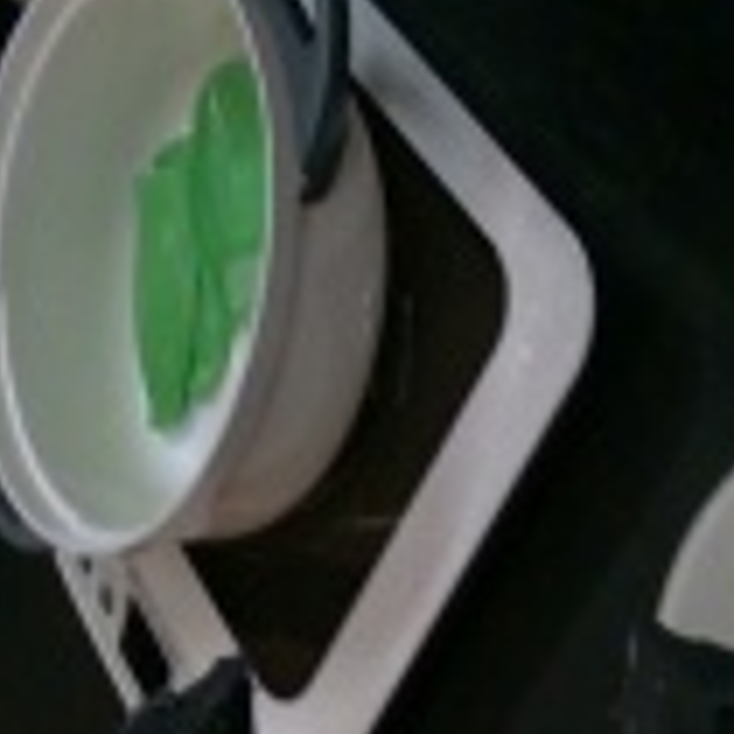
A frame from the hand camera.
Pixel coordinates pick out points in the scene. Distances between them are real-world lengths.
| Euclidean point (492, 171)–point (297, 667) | 111 millimetres. |
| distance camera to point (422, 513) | 274 millimetres. |
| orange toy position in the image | Not in frame. |
